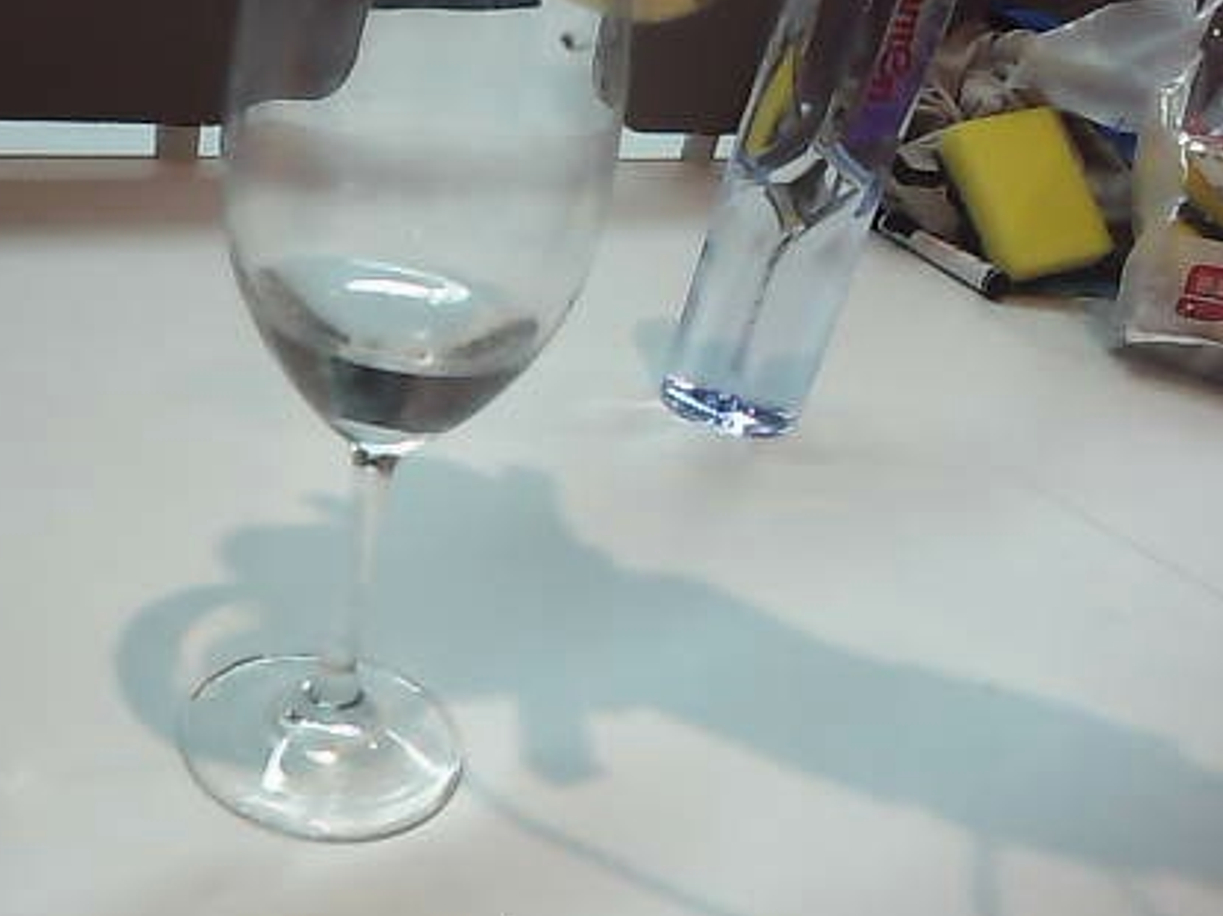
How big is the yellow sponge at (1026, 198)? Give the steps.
Actual span: about 10.2 cm
Edges: (993, 116), (1055, 271)
Apparent span = sqrt((1055 - 993)^2 + (271 - 116)^2) = 167 px
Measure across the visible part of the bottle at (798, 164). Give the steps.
Actual span: about 5.8 cm
Edges: (734, 143), (879, 191)
Apparent span = sqrt((879 - 734)^2 + (191 - 143)^2) = 153 px
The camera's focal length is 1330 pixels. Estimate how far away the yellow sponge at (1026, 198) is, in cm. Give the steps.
Distance = focal length * actual span / apparent span = 1330 * 10.2 / 167 = 81.2 cm
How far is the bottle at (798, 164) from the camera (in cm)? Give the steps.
Distance = focal length * actual span / apparent span = 1330 * 5.8 / 153 = 50.4 cm
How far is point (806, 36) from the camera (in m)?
0.486
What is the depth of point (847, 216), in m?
0.514
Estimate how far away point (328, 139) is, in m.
0.235
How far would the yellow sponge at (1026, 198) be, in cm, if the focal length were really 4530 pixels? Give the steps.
Distance = focal length * actual span / apparent span = 4530 * 10.2 / 167 = 276.7 cm
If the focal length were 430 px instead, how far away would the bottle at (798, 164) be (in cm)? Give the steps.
Distance = focal length * actual span / apparent span = 430 * 5.8 / 153 = 16.3 cm
